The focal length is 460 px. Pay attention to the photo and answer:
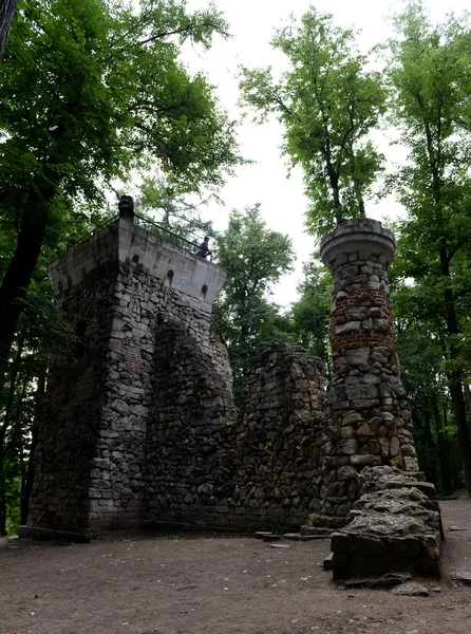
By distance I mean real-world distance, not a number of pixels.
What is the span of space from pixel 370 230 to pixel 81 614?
21.3ft

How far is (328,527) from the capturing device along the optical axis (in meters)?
6.70

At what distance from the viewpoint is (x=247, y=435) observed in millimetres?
9445

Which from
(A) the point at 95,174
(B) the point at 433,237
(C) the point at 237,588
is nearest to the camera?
(C) the point at 237,588

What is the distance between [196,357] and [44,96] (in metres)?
6.32

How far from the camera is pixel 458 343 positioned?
41.4 ft

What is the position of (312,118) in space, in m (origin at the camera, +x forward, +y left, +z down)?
(16.73, -2.77, -7.16)

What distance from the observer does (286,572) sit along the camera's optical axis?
16.2 ft

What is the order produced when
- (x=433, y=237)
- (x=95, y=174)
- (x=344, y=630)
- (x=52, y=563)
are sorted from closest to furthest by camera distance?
(x=344, y=630), (x=52, y=563), (x=95, y=174), (x=433, y=237)

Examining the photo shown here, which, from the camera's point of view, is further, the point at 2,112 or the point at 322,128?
the point at 322,128

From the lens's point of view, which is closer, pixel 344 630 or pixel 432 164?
pixel 344 630

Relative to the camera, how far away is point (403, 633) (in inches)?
113

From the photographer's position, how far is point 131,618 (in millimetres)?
3799

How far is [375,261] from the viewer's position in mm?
7816

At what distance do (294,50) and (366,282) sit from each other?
13552 millimetres

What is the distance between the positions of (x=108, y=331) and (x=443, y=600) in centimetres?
934

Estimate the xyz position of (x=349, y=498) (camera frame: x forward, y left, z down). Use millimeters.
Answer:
(6566, -1611, 2570)

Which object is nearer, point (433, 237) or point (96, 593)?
point (96, 593)

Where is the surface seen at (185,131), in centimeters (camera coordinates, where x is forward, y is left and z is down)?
(1241, 135, -497)

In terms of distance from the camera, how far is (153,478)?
11.1 metres

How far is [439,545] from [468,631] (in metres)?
2.18

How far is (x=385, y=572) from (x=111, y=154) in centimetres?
885

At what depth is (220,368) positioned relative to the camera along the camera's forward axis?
14.8 metres
